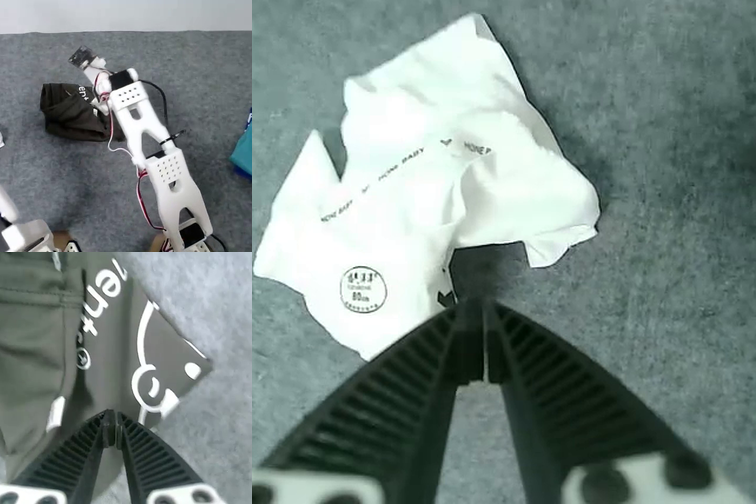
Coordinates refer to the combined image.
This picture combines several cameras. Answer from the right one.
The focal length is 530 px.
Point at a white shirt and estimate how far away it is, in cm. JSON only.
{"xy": [431, 174], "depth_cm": 24.8}
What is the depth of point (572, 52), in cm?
30.6
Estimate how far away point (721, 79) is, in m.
0.287
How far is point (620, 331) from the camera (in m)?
0.288
